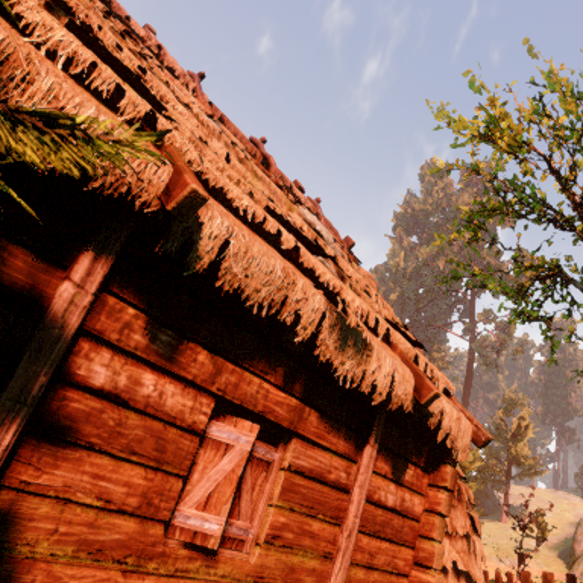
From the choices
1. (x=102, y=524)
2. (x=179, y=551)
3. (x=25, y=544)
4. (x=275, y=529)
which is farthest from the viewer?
(x=275, y=529)

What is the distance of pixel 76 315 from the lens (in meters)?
3.71

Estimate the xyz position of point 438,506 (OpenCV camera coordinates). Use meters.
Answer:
(2.19, 3.20, 6.88)

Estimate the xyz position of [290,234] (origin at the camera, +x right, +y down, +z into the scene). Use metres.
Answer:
(0.03, -0.65, 5.68)

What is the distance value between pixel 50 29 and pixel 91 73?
0.38 meters

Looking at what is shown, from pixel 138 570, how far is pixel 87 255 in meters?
2.47

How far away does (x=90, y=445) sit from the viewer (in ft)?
12.4

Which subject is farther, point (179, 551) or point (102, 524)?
point (179, 551)

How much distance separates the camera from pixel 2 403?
3351mm

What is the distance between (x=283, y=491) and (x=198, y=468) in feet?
3.45

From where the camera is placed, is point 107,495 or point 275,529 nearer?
point 107,495

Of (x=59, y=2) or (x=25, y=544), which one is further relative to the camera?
(x=59, y=2)

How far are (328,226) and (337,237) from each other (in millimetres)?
397

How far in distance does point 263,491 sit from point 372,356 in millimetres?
1901

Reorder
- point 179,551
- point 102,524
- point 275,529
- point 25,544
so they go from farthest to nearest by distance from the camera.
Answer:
point 275,529 → point 179,551 → point 102,524 → point 25,544

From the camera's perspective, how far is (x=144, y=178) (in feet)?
12.5

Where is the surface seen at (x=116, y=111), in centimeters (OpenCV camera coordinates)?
(-142, -149, 434)

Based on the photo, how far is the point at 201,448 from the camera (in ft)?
15.0

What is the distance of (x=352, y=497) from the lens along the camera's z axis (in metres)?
5.79

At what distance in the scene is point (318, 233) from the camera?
8.13 meters

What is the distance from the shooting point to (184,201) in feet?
12.0

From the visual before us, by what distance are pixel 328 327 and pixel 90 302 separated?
7.73ft

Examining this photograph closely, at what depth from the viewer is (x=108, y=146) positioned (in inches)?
47.0
